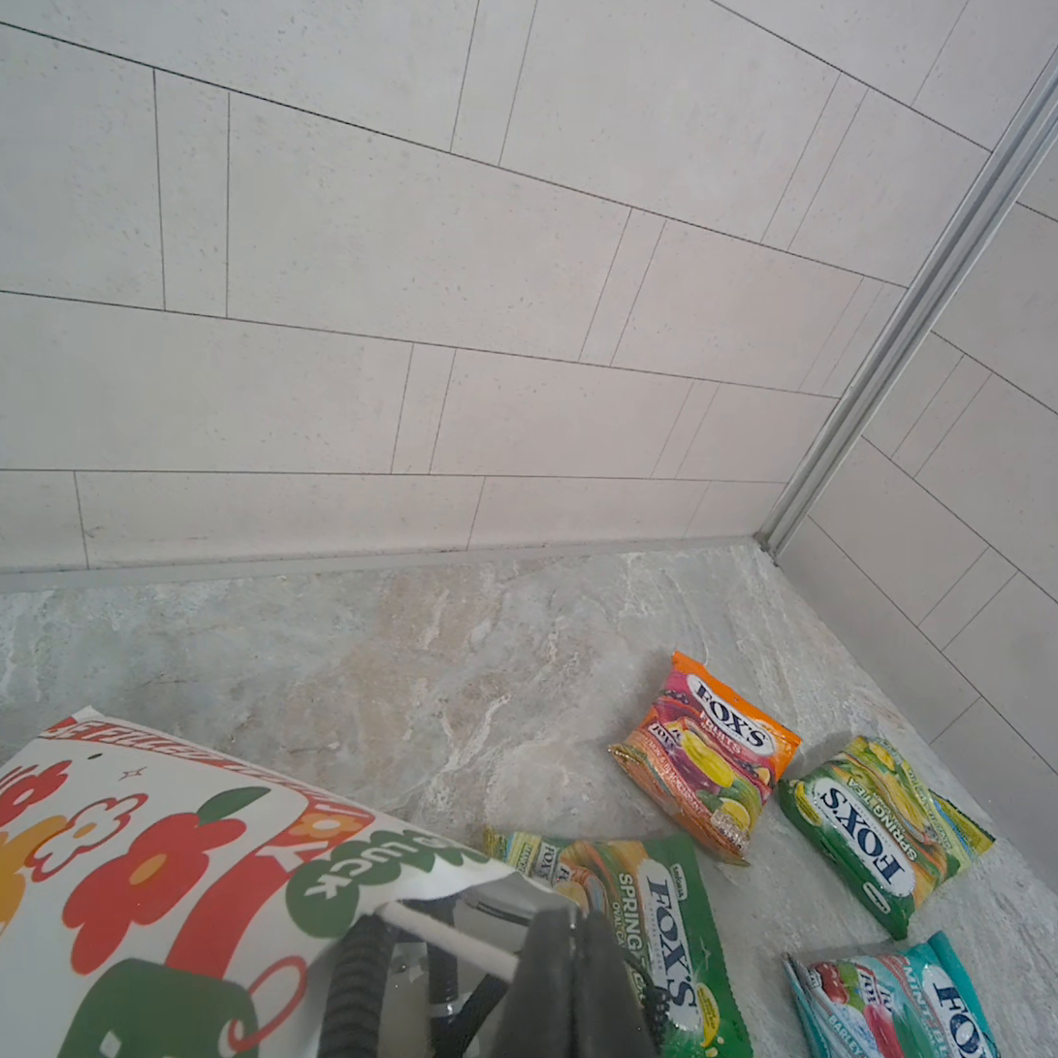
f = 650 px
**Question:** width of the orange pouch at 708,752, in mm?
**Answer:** around 121 mm

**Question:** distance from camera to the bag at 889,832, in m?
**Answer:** around 0.571 m

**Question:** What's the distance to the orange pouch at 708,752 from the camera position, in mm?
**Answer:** around 559 mm

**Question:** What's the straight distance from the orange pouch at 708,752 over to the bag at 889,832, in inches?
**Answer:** around 7.0 in

